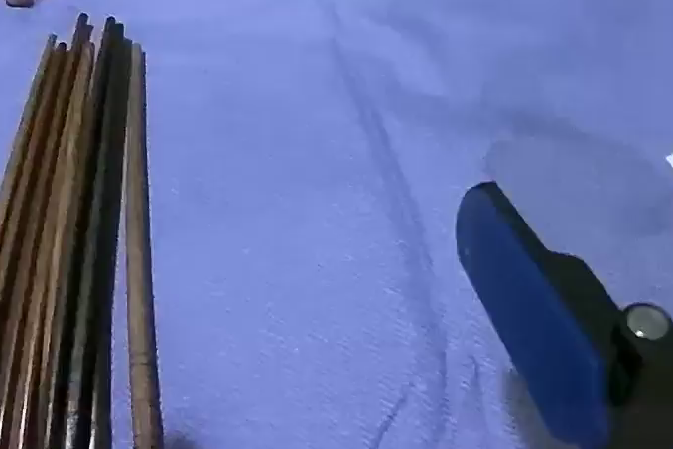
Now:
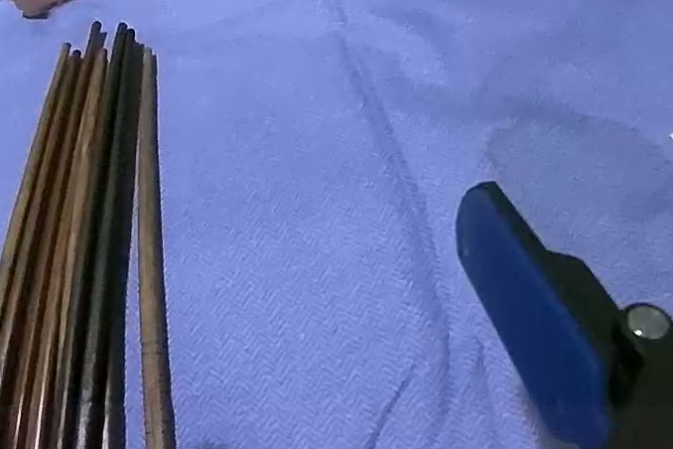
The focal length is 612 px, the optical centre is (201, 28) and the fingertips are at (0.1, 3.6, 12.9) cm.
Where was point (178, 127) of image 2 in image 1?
[166, 127]
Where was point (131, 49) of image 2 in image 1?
[119, 44]
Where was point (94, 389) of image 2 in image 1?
[81, 400]
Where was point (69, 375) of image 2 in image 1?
[55, 385]
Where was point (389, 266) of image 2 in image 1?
[385, 280]
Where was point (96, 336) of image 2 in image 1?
[83, 344]
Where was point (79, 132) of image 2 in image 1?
[65, 129]
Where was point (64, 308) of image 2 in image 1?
[48, 313]
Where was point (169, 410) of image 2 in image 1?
[158, 424]
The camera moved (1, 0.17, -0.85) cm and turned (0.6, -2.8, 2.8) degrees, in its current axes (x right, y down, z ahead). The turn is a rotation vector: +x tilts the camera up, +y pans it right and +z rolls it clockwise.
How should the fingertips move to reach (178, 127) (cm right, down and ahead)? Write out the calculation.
Same point in image 1: (166, 127)
Lens distortion: small
With the camera's turn undone = (166, 127) rotated by (-0.6, 2.8, -2.8) degrees = (201, 134)
Shift in x = 201 − 178 = 23 px
Pixels from centre = 201 − 201 = 0 px
Depth = (focal length × move right − pixels from centre × move ahead) ÷ shift = (612 × 1 − 0 × (-0.85)) ÷ 23 = (612 − 0) ÷ 23 = 612 ÷ 23 = 26.6 cm
Right of the camera = (x − centre x) × depth ÷ focal length = (178 − 201) × 26.6 ÷ 612 = -1.0 cm
Down from the camera = (y − centre y) × depth ÷ focal length = (127 − 28) × 26.6 ÷ 612 = 4.3 cm
From the fingertips = (right, down, depth) − fingertips = (-1.0, 4.3, 26.6) − (0.1, 3.6, 12.9) = (-1.1, 0.7, 13.7) cm
Between the fingers? no
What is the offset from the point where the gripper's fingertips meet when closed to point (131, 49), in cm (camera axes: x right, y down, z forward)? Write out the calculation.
Same point in image 1: (119, 44)
Lens distortion: small
With the camera's turn undone = (119, 44) rotated by (-0.6, 2.8, -2.8) degrees = (150, 54)
Shift in x = 150 − 131 = 19 px
Pixels from centre = 150 − 201 = -51 px
Depth = (focal length × move right − pixels from centre × move ahead) ÷ shift = (612 × 1 − (-51) × (-0.85)) ÷ 19 = (612 − 43.35) ÷ 19 = 568.65 ÷ 19 = 29.9 cm
Right of the camera = (x − centre x) × depth ÷ focal length = (131 − 201) × 29.9 ÷ 612 = -3.4 cm
Down from the camera = (y − centre y) × depth ÷ focal length = (49 − 28) × 29.9 ÷ 612 = 1.0 cm
From the fingertips = (right, down, depth) − fingertips = (-3.4, 1.0, 29.9) − (0.1, 3.6, 12.9) = (-3.5, -2.6, 17.0) cm
Between the fingers? no
